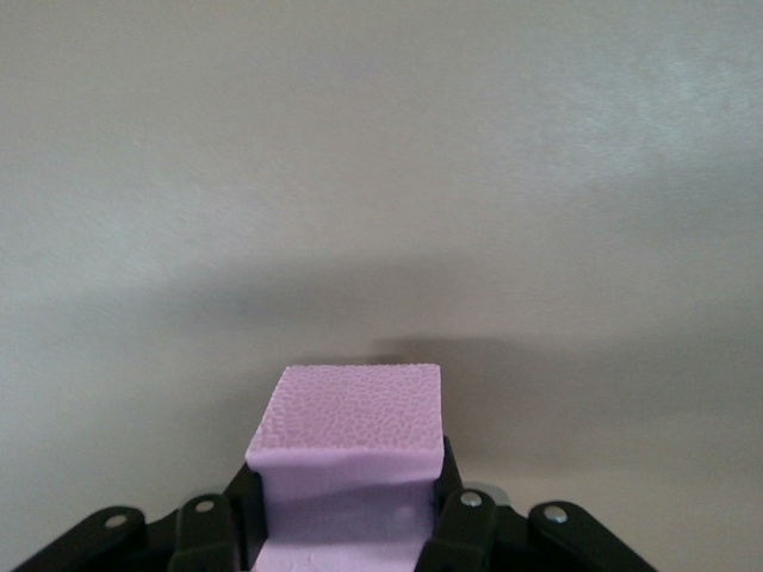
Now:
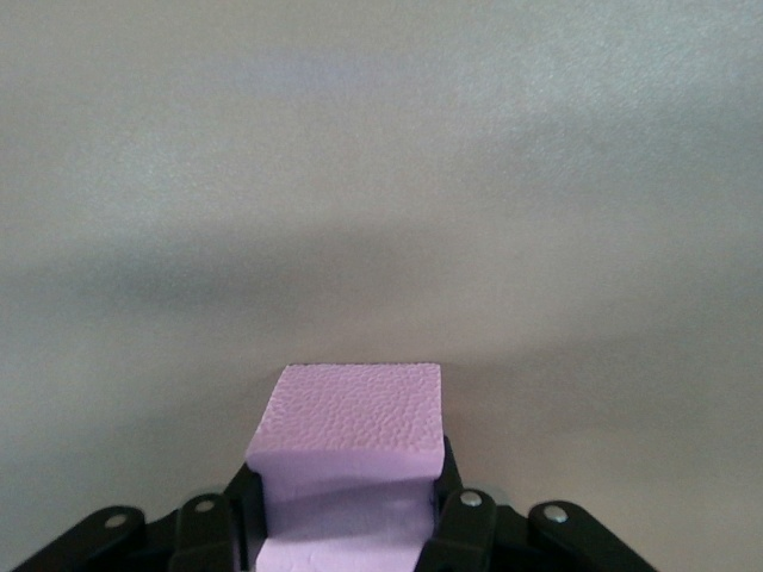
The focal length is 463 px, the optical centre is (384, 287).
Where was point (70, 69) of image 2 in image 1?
[89, 203]
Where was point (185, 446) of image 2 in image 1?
[152, 474]
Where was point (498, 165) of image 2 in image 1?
[378, 283]
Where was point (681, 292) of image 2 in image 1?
[520, 385]
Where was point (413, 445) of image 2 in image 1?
moved
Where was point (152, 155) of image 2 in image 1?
[139, 262]
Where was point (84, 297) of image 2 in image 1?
[87, 358]
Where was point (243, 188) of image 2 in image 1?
[200, 289]
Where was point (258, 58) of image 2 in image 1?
[212, 202]
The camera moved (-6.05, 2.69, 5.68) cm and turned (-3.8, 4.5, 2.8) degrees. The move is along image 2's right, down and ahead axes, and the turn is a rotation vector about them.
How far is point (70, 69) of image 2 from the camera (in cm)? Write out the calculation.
In image 1: (89, 203)
Lens distortion: small
With the camera's turn undone = (89, 203) rotated by (3.8, -4.5, -2.8) degrees = (25, 182)
Parallax in y = 182 - 69 = 113 px
Pixels from centre = 182 - 287 = -105 px
Depth = (focal length * move down - pixels from centre * move ahead) / parallax = (463 * 2.69 - (-105) * 5.68) / 113 = (1245.47 - (-596.4)) / 113 = 1841.87 / 113 = 16.3 cm
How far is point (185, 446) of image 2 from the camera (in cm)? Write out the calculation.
In image 1: (152, 474)
Lens distortion: small
With the camera's turn undone = (152, 474) rotated by (3.8, -4.5, -2.8) degrees = (120, 458)
Parallax in x = 120 - 185 = -65 px
Pixels from centre = 120 - 384 = -264 px
Depth = (focal length * move right - pixels from centre * move ahead) / parallax = (463 * (-6.05) - (-264) * 5.68) / (-65) = (-2801.15 - (-1499.52)) / (-65) = -1301.63 / (-65) = 20.0 cm
